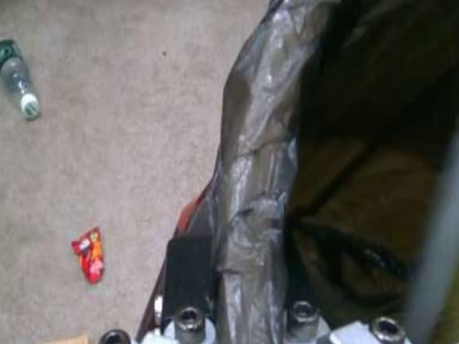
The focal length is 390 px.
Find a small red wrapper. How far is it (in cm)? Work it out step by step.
Location: (89, 251)
Opposite edges: (84, 235), (102, 275)
Size in pixels = √((102 - 84)² + (275 - 235)²) = 44 px
True size ≈ 6.5 cm
Depth = focal length × true size / size in pixels = 390 × 6.5 / 44 = 57.6 cm
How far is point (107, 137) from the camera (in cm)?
79.4
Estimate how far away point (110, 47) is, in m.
1.008
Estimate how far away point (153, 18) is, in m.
1.129
